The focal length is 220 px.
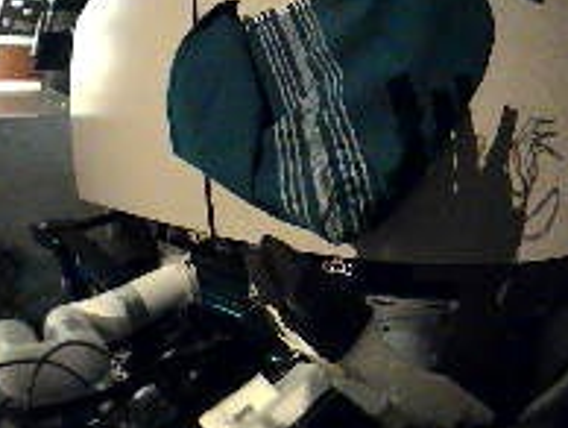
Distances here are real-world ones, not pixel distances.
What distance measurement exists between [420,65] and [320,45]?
0.100 m

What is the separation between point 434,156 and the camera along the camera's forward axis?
18.7 cm

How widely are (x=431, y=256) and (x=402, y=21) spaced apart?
0.223m

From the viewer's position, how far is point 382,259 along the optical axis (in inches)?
9.73

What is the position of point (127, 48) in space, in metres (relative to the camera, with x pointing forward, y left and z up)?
(0.340, 0.354, 0.373)

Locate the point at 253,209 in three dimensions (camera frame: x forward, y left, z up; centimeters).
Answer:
(30.3, 4.1, 0.5)

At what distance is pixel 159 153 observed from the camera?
35.7cm

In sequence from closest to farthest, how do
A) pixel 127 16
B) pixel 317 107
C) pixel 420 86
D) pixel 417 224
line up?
pixel 420 86 → pixel 317 107 → pixel 417 224 → pixel 127 16

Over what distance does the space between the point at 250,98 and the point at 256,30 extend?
0.309 feet

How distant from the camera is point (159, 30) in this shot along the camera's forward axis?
0.285 metres

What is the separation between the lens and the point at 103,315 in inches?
12.20

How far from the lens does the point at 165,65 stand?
0.299 meters

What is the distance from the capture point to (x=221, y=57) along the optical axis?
18.3cm

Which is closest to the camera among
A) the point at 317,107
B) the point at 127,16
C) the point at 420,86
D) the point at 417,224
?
the point at 420,86

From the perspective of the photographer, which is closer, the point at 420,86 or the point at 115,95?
the point at 420,86

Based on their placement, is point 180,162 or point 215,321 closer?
point 180,162

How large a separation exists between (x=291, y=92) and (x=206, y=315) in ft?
1.695

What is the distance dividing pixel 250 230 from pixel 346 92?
218 millimetres

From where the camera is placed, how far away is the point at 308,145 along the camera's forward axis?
18.4cm

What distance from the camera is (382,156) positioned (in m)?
0.161

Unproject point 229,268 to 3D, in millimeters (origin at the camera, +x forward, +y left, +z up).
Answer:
(432, 103, -109)

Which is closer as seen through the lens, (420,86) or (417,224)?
(420,86)

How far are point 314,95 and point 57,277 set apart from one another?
103.28 inches
